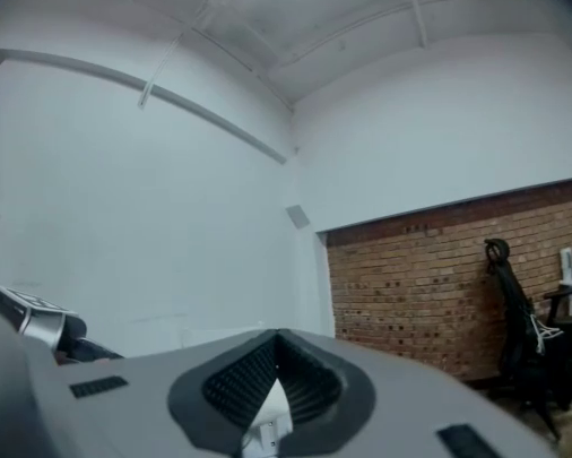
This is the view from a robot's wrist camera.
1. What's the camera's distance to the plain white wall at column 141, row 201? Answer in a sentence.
The distance between the lens and the plain white wall at column 141, row 201 is 65.4 cm.
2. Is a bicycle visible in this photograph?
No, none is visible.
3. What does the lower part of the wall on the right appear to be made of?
It appears to be made of brick.
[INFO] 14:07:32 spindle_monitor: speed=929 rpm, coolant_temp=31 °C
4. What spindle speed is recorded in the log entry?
The recorded spindle speed is 929 rpm.
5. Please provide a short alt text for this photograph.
Upward view of a room with white walls and exposed brick
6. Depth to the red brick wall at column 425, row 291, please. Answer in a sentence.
The range from the camera to the red brick wall at column 425, row 291 is 103.6 cm.
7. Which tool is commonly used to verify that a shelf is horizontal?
A spirit level
